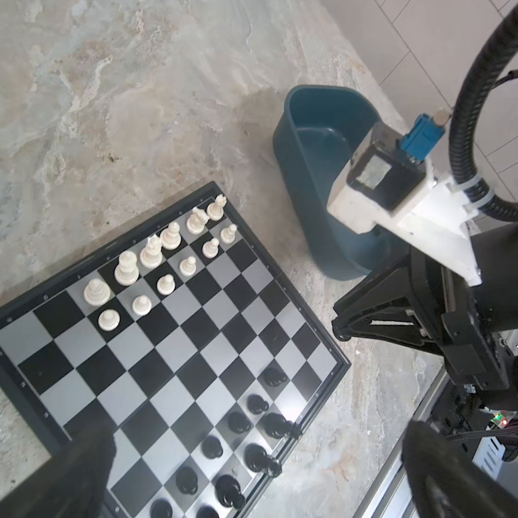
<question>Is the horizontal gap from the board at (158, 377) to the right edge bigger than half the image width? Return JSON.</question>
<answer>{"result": "yes"}</answer>
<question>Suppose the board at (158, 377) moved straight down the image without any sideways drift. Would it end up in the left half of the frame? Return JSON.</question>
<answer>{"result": "yes"}</answer>
